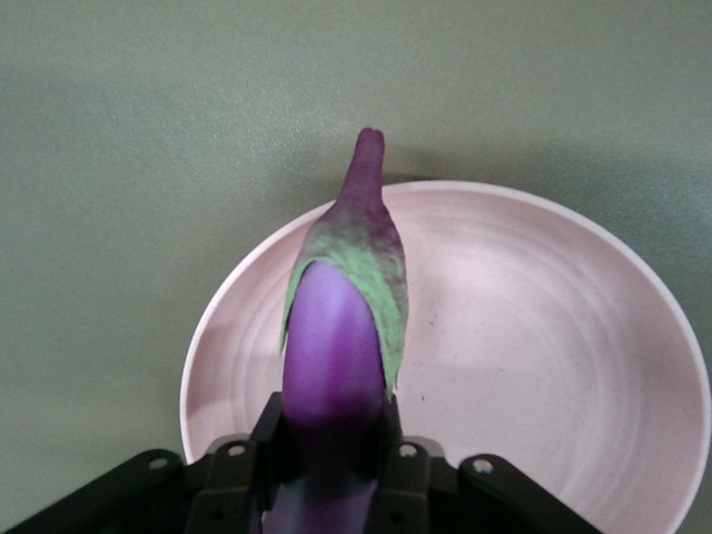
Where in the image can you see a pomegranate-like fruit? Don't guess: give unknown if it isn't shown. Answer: unknown
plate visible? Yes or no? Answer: Yes
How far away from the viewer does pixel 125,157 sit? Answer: About 0.174m.
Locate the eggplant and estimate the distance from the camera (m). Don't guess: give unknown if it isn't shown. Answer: 340,322, 0.110m
